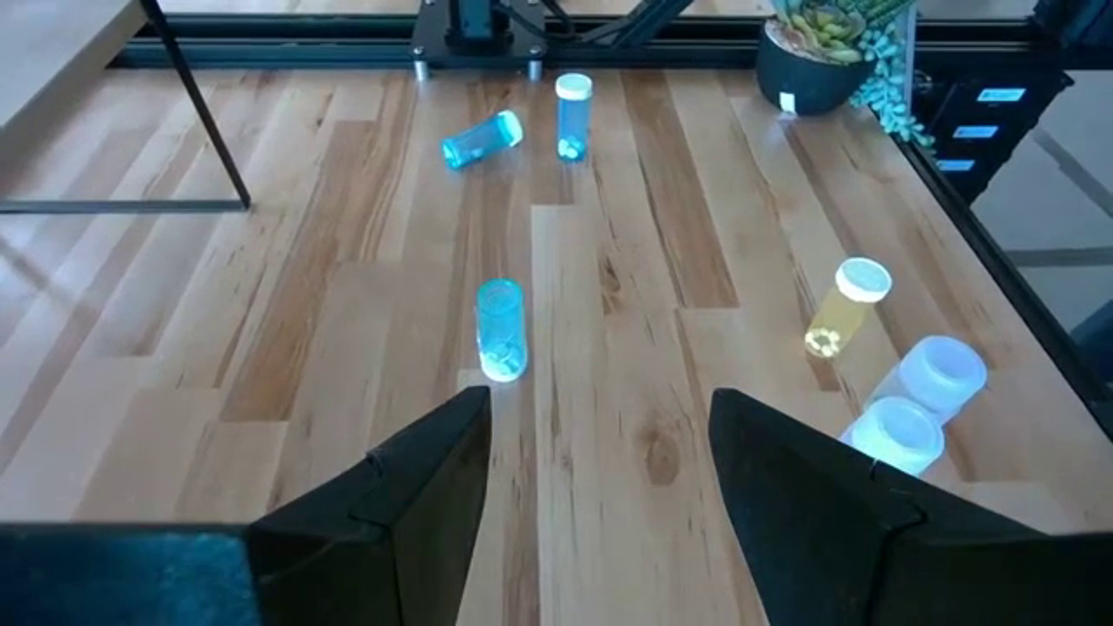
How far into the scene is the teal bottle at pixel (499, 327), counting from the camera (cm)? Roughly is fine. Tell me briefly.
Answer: Relative to the camera, the teal bottle at pixel (499, 327) sits at a depth of 29cm.
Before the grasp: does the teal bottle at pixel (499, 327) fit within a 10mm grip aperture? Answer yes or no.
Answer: no
